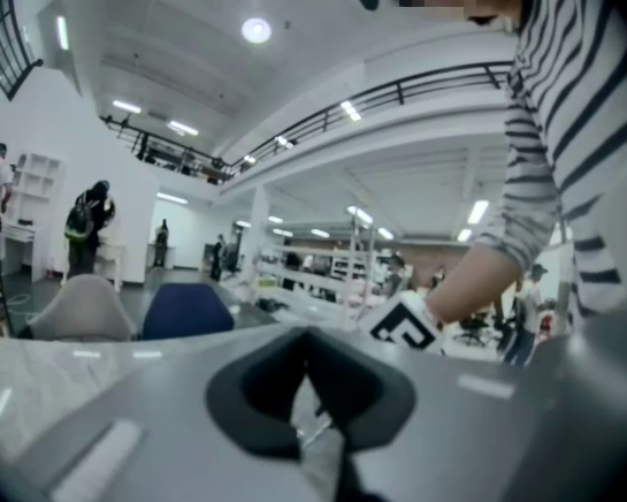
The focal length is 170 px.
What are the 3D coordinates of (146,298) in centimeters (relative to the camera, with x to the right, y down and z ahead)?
(-251.8, 76.9, 194.8)

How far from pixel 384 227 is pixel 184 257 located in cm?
625.7

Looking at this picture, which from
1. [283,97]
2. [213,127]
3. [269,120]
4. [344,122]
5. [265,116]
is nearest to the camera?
[344,122]

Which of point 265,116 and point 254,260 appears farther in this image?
point 265,116

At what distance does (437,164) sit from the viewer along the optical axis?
2.062 meters

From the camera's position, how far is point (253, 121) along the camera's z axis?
406.7 centimetres

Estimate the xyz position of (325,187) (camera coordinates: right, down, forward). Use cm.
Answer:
(25.1, -134.1, 349.8)

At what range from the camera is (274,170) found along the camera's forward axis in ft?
9.708

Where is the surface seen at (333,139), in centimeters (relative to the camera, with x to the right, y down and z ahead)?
(27.7, -147.8, 205.7)

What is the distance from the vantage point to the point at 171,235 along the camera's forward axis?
4.251 m

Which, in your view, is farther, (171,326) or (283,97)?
(283,97)

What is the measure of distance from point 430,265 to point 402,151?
15.758ft

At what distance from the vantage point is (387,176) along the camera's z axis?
9.006ft

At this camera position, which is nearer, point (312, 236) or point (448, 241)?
point (448, 241)

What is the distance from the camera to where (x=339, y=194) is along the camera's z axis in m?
3.694

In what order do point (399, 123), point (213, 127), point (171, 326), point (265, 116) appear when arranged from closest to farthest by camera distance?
point (171, 326)
point (399, 123)
point (265, 116)
point (213, 127)

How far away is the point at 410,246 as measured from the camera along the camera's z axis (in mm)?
5617

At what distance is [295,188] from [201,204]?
328.1 centimetres

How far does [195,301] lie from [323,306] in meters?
2.300

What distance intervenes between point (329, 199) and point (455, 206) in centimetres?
287.0

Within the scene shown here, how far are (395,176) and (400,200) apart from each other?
3.361 ft

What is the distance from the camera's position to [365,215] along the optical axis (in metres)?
3.974

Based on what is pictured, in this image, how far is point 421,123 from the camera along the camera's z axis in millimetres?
1420
